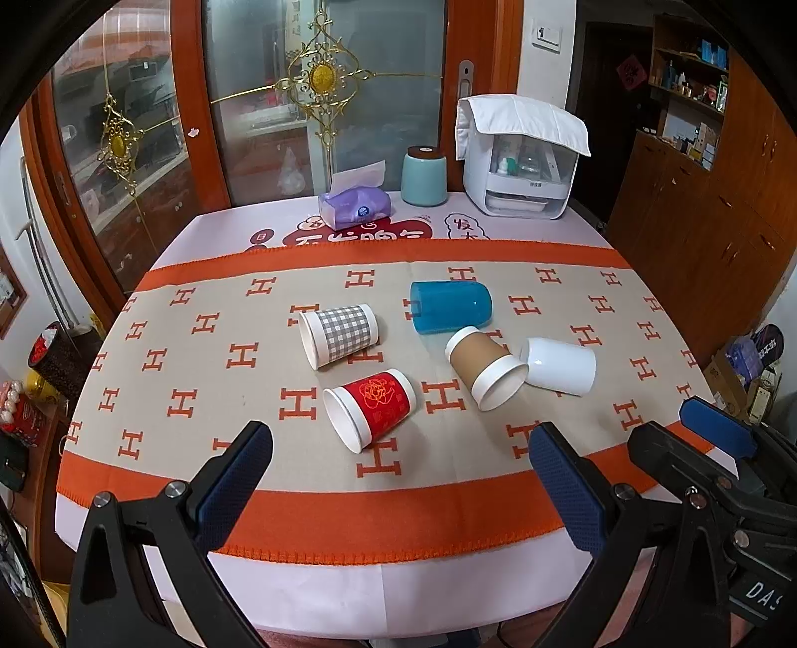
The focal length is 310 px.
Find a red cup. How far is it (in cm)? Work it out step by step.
Position in the image: (371, 407)
Edge pixels: (363, 378), (380, 437)
Span in the image = √((380 - 363)² + (437 - 378)²) = 61 px
Real span ≈ 6.0 cm
Depth = focal length · real span / span in the image = 310 · 6.0 / 61 = 30.5 cm
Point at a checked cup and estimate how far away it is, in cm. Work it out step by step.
Position in the image: (340, 333)
Edge pixels: (332, 308), (346, 357)
Span in the image = √((346 - 332)² + (357 - 308)²) = 51 px
Real span ≈ 6.1 cm
Depth = focal length · real span / span in the image = 310 · 6.1 / 51 = 37.1 cm
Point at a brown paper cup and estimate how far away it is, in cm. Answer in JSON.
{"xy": [486, 368], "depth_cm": 31.1}
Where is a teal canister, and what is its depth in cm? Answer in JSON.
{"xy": [425, 176], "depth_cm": 62.8}
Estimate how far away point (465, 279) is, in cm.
50.2
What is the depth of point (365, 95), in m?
0.582
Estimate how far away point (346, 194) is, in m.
0.581
